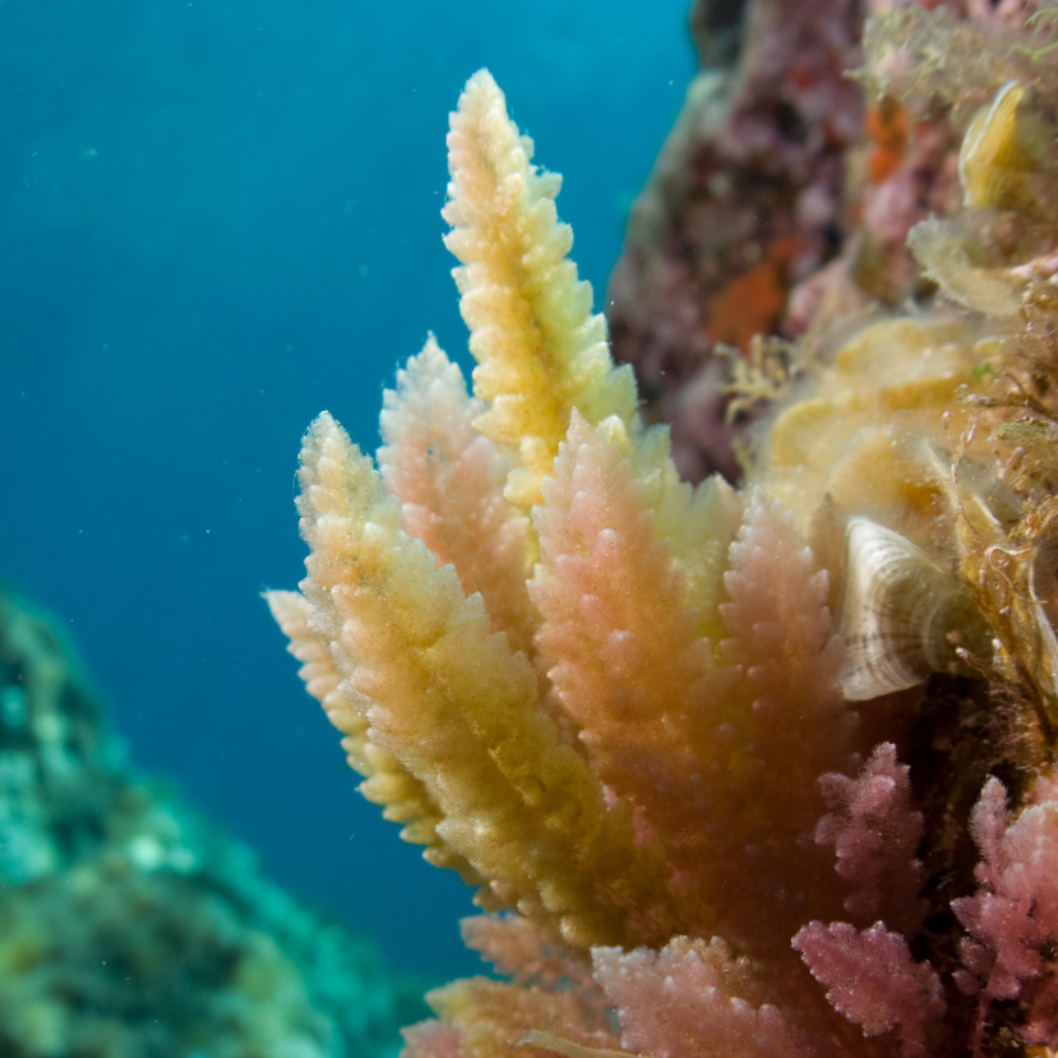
From this photo, how wide is the yellow seaweed frond near <465, 714>? A rough figure will do. Reply in plain English. Answer: Best guess: 0.02 m.
What's the distance from my viewpoint to the yellow seaweed frond near <465, 714>? A rough figure will do. Reply in plain English. Answer: I'd estimate 0.17 m.
